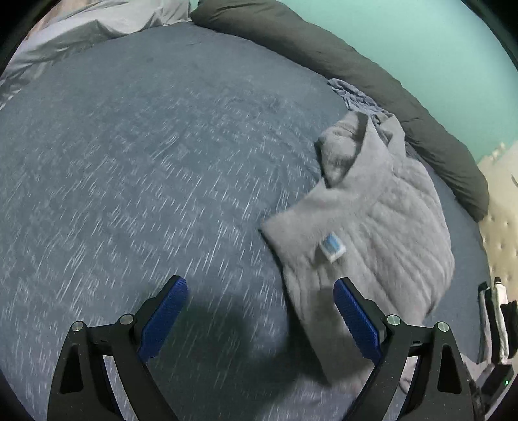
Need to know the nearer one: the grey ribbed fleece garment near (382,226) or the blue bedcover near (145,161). I'd say the grey ribbed fleece garment.
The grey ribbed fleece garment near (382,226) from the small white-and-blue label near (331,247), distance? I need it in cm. roughly 4 centimeters
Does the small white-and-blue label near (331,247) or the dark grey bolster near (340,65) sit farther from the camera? The dark grey bolster is the farther one.
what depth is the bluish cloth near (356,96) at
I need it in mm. The depth is 535 millimeters.
